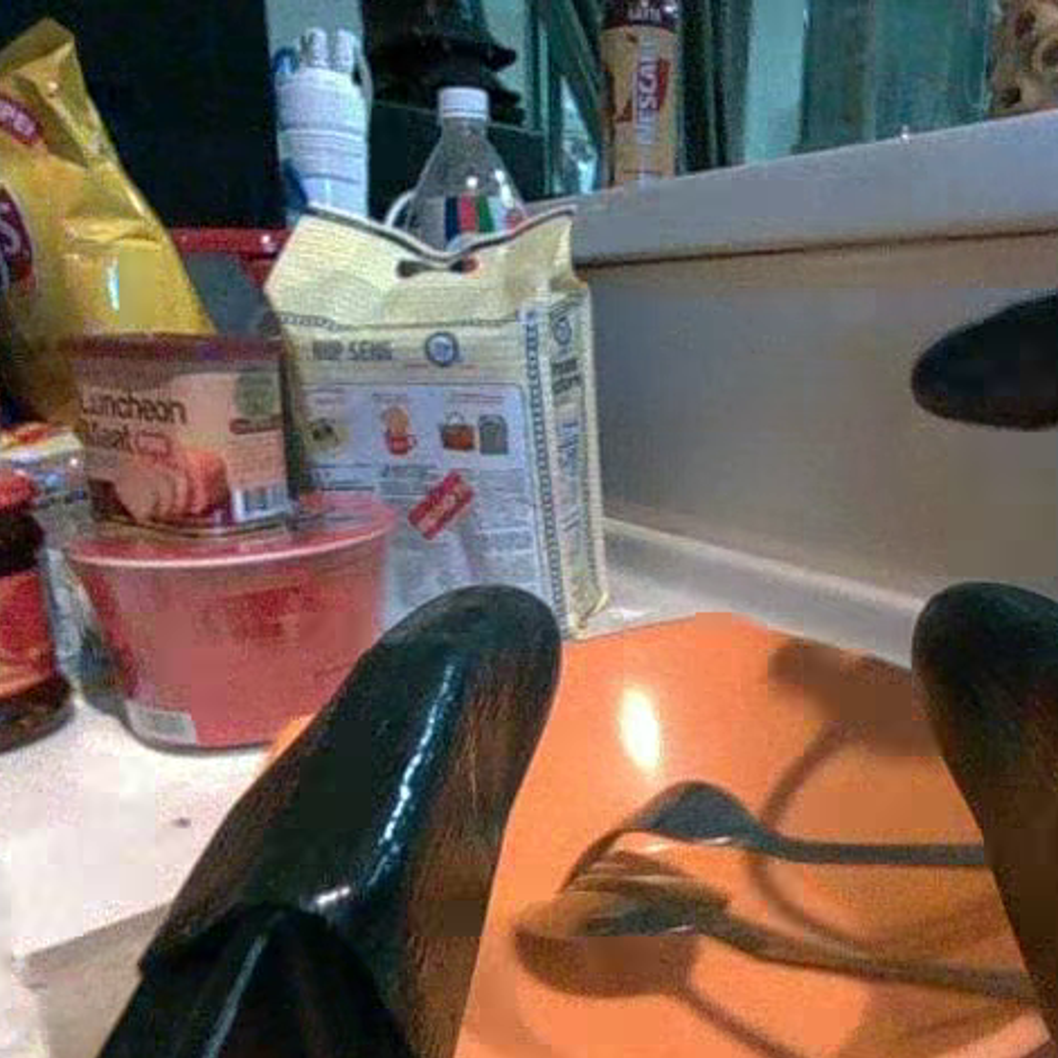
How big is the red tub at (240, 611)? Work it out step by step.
Physical size: about 6.7 cm
Endpoints: (230, 532), (258, 744)
Apparent size = sqrt((258 - 230)^2 + (744 - 532)^2) = 214 px
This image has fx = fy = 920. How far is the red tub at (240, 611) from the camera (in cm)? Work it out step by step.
Distance = focal length * physical size / apparent size = 920 * 6.7 / 214 = 28.8 cm
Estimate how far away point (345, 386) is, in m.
0.33
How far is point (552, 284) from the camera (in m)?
0.32
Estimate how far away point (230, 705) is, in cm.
27.8
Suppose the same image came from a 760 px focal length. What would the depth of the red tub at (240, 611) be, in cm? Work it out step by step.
Distance = focal length * physical size / apparent size = 760 * 6.7 / 214 = 23.8 cm
